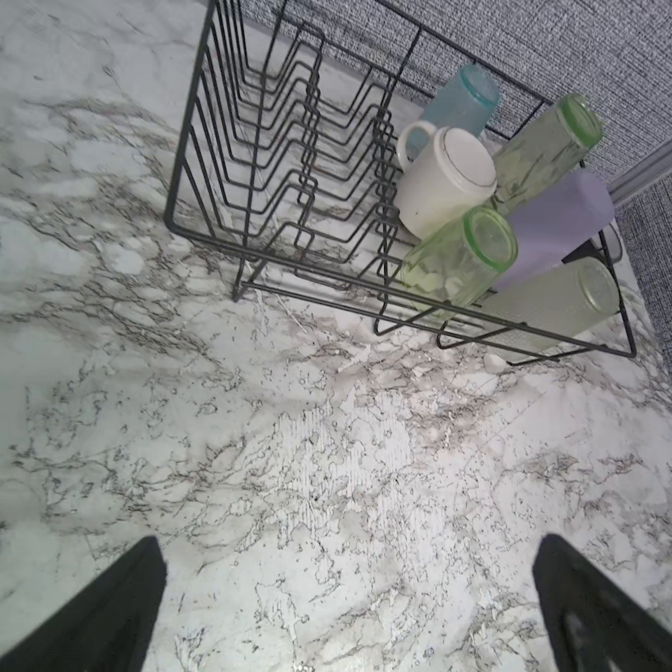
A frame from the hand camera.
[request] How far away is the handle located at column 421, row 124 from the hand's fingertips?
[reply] ~16.1 in
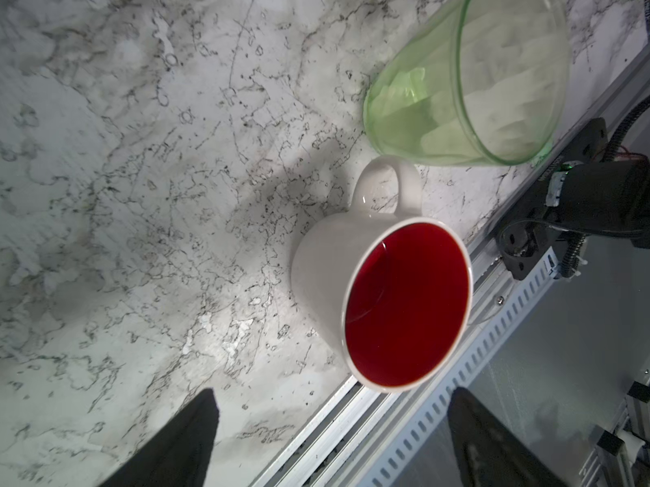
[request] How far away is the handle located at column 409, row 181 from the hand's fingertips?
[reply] ~4.1 in
